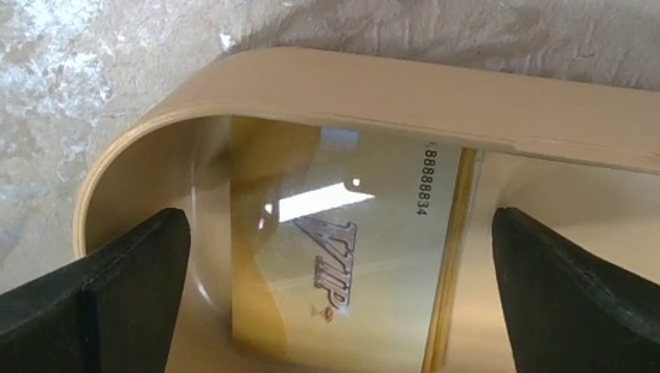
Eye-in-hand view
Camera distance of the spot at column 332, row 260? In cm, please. 15.7
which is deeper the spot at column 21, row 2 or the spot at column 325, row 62 spot at column 21, row 2
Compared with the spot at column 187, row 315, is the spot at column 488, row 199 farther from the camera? nope
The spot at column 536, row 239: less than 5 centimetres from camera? nope
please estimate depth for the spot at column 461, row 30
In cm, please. 13.5
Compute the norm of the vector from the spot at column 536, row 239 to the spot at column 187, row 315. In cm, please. 10.0
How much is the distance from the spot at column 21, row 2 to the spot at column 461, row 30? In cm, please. 10.6
